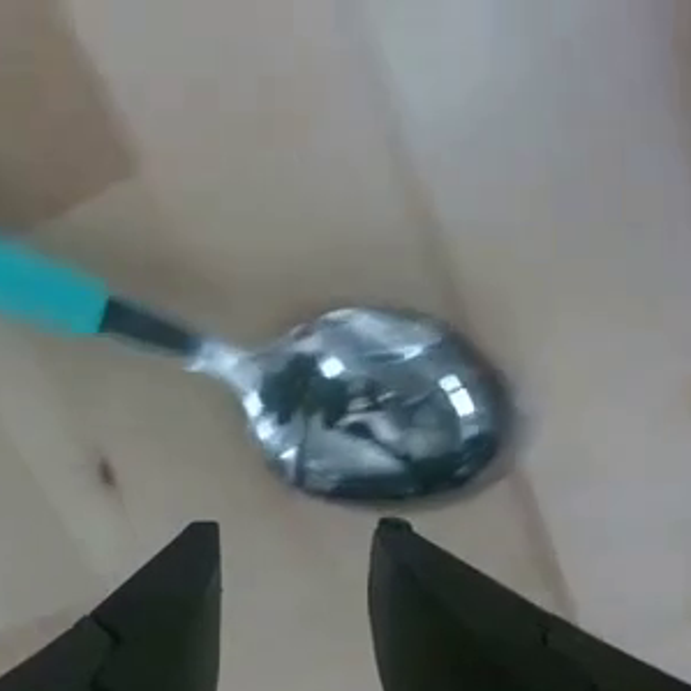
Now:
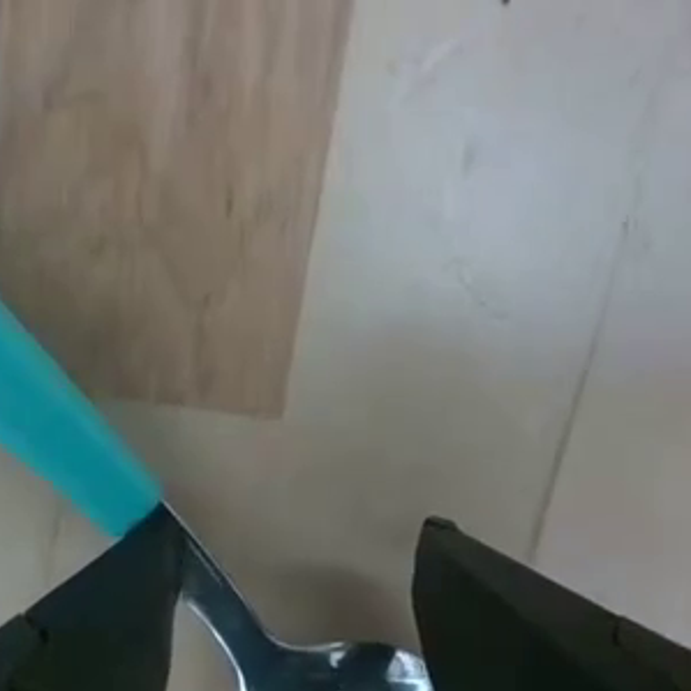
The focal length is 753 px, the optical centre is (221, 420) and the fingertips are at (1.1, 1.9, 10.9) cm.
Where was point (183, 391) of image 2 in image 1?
[62, 199]
